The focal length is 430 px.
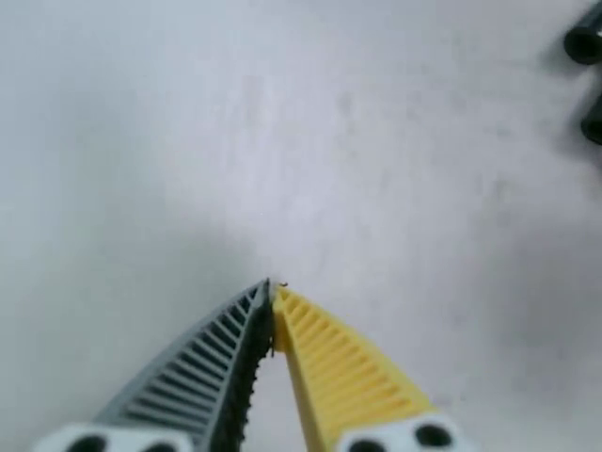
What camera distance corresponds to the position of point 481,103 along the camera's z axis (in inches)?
6.53

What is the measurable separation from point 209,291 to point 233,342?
6.5 centimetres

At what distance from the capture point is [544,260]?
155mm

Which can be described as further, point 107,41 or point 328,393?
point 107,41

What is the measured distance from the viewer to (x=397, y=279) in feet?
0.52

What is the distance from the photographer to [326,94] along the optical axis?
0.17m

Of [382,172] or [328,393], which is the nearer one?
[328,393]

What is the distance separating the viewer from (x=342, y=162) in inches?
6.55

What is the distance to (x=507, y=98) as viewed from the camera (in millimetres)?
165

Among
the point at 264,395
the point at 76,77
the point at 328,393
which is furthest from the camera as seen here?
the point at 76,77

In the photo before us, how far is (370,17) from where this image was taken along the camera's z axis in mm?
175

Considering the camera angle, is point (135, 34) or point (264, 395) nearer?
point (264, 395)

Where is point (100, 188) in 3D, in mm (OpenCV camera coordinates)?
(-78, -13, 173)

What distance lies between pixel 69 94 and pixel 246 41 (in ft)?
0.26

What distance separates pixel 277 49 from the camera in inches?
6.91

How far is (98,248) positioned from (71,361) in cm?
4.4

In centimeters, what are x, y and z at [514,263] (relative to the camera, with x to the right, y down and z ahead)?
(8.1, 1.6, 15.6)

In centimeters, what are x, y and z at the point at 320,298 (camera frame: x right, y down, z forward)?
(1.0, 2.9, 16.0)

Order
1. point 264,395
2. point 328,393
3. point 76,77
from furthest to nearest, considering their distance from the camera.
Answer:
point 76,77, point 264,395, point 328,393

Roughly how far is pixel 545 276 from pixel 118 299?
15.9 cm

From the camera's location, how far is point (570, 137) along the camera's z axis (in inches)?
6.34

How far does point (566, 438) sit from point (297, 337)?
0.363 ft
